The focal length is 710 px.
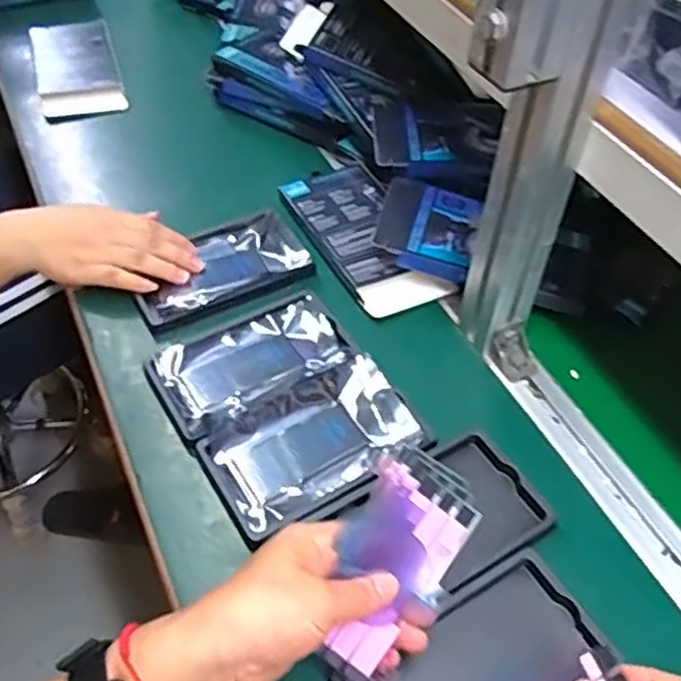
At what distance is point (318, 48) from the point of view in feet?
2.41

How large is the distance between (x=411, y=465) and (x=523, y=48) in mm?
240

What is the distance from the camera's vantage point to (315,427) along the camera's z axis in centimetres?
54.0

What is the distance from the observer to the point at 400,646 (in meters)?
0.40

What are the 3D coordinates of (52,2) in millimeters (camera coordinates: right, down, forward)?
(-385, -452, 944)

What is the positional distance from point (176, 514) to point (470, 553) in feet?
0.67

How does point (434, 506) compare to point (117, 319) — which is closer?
point (434, 506)

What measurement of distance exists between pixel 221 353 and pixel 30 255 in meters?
0.19

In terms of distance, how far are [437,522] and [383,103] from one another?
457 mm

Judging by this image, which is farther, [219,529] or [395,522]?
[219,529]

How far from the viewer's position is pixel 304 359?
58.0 centimetres

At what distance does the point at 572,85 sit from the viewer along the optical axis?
41.8cm

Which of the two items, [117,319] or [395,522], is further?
[117,319]

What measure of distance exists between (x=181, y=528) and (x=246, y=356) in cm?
15.1

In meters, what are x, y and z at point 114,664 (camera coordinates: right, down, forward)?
(-0.111, 0.159, 0.347)

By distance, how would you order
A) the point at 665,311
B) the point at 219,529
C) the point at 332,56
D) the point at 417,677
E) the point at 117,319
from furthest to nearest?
the point at 665,311 > the point at 332,56 > the point at 117,319 > the point at 219,529 > the point at 417,677

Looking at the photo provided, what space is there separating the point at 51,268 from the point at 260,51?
1.194 feet

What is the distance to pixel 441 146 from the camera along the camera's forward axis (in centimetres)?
66.8

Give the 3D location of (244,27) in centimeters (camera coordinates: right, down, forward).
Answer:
(-11.7, -38.2, 86.1)

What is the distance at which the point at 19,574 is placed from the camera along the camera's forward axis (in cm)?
116.0

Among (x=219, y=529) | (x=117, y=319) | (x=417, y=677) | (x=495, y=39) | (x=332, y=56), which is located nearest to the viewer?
(x=495, y=39)

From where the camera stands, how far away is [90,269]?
0.61 metres

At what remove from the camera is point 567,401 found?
56.3 cm
